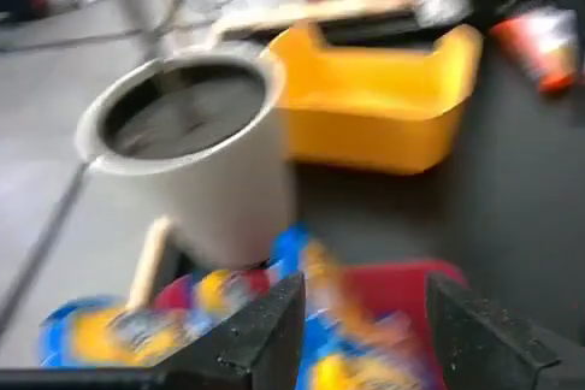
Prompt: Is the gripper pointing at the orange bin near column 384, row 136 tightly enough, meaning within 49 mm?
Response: yes

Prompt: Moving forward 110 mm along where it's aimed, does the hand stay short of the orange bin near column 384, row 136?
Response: yes

